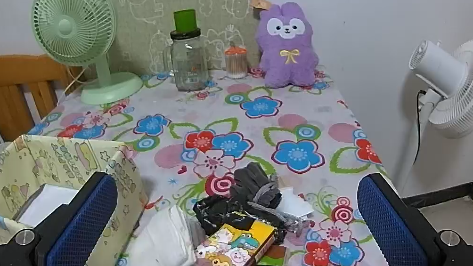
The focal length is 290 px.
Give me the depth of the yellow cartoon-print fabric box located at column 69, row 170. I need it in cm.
34.2cm
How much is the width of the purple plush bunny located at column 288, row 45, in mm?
125mm
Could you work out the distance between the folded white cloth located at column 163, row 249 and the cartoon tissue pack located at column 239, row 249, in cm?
6.9cm
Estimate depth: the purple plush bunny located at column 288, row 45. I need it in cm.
64.7cm
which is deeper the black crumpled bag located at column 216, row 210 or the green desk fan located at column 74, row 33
The green desk fan
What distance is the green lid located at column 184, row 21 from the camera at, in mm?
628mm
